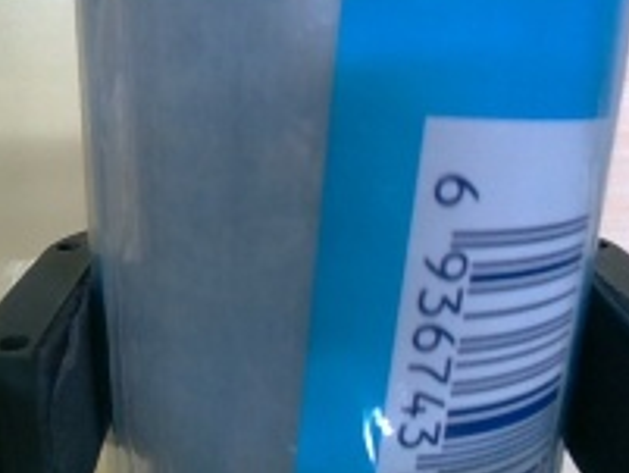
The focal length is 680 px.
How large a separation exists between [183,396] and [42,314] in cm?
1.9

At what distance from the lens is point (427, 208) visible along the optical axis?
6.1 cm

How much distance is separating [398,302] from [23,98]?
22.7 centimetres

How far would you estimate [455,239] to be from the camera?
6.2 cm

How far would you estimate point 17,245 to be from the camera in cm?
26.0

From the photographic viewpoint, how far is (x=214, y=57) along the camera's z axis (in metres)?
0.059

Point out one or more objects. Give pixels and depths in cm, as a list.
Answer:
- white label panel (511, 371): 6.9 cm
- blue tube (348, 230): 6.1 cm

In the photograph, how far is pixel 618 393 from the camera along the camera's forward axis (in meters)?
0.081

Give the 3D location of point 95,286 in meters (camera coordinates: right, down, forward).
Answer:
(-0.027, 0.006, 0.082)

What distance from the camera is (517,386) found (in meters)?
0.070

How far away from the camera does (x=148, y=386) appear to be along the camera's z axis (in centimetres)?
7.1

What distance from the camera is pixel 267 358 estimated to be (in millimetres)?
65

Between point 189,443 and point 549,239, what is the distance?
4.1 cm

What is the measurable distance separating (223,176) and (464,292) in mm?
25

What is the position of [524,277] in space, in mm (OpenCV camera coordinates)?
(20, 4, 66)
